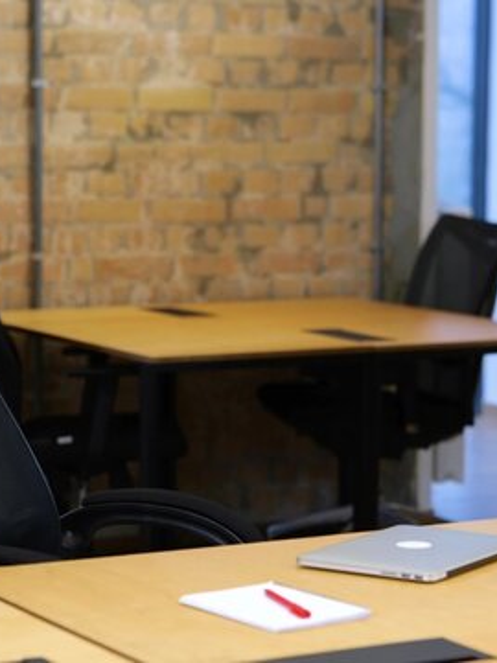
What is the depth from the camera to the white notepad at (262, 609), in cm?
240.2
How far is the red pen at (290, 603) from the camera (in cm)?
239.0
